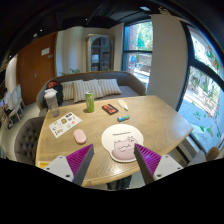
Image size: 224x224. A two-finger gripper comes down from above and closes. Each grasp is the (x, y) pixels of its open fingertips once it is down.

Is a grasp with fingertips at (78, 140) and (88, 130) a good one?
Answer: No

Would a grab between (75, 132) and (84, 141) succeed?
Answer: No

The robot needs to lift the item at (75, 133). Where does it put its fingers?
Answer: [[73, 139], [86, 134]]

